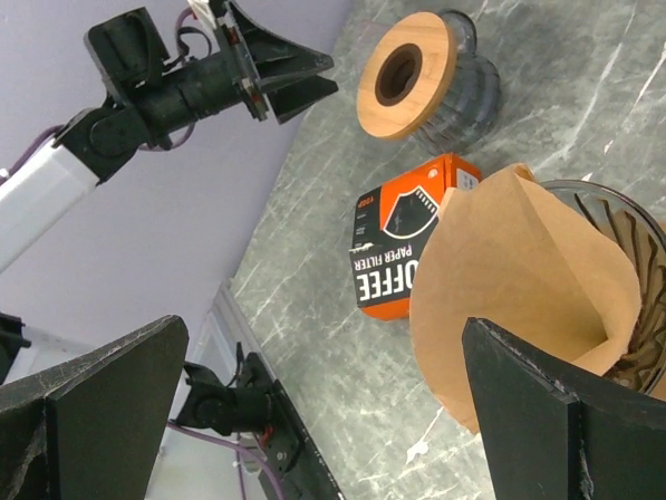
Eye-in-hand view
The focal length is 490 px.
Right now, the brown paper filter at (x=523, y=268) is 13.0 centimeters from the gripper tips.
